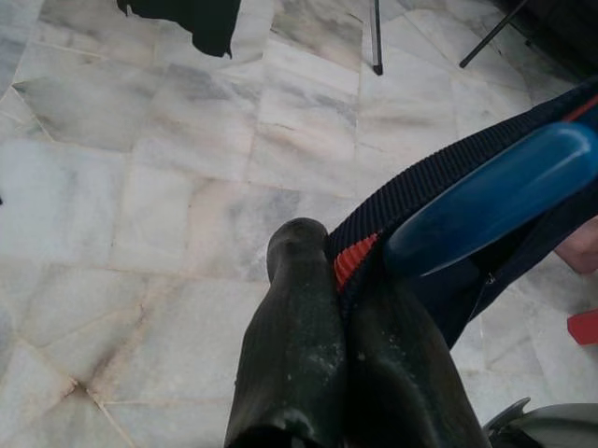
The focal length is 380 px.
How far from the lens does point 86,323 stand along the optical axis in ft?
2.159

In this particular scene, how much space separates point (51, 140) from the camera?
0.809 metres

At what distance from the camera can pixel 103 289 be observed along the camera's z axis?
0.689m

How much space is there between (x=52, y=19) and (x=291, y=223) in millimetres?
1226

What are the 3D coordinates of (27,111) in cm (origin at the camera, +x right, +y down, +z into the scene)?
(-60.6, -25.8, 83.0)

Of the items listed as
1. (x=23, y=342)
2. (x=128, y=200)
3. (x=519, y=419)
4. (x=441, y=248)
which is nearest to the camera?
(x=441, y=248)

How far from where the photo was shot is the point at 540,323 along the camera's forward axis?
0.871 m

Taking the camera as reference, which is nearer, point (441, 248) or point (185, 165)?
point (441, 248)

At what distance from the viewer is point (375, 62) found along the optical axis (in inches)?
45.31

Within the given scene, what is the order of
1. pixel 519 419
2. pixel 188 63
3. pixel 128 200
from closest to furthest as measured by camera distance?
pixel 519 419
pixel 128 200
pixel 188 63

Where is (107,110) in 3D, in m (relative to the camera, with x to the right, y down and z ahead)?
(-0.451, -0.273, 0.874)

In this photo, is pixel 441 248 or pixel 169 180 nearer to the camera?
pixel 441 248

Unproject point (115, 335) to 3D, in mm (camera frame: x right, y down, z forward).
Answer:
(-326, 190, 660)

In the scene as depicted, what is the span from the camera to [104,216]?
755 millimetres

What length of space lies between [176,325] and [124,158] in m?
0.391

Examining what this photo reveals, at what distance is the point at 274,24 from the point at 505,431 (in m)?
1.184

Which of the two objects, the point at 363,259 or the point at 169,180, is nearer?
the point at 363,259

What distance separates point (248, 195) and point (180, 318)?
0.303 m

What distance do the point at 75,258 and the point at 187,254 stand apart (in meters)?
0.202

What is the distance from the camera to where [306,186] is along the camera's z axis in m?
0.896

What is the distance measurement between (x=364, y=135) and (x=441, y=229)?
3.275 feet

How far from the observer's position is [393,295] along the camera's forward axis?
63 millimetres

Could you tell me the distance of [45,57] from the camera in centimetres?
91.0
